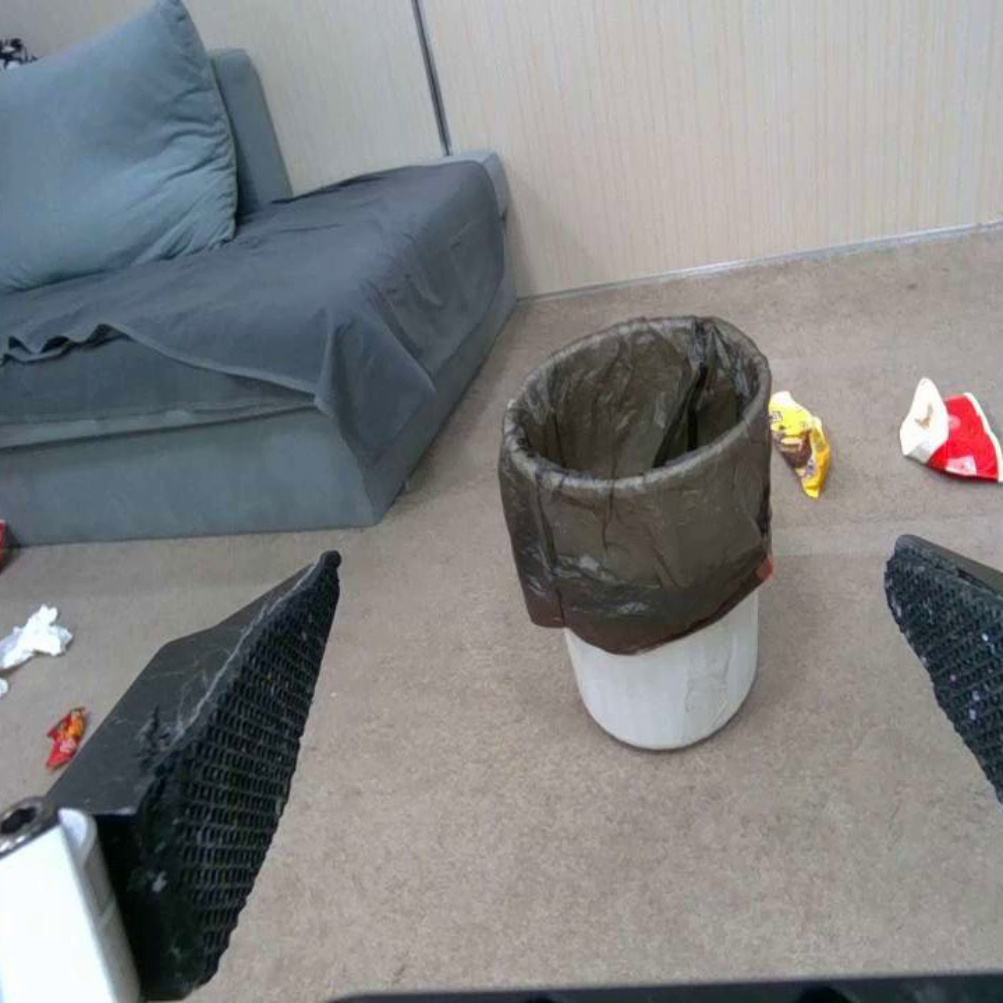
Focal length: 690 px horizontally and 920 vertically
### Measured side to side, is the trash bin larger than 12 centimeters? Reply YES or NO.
YES.

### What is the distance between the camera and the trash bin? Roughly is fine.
55 centimeters.

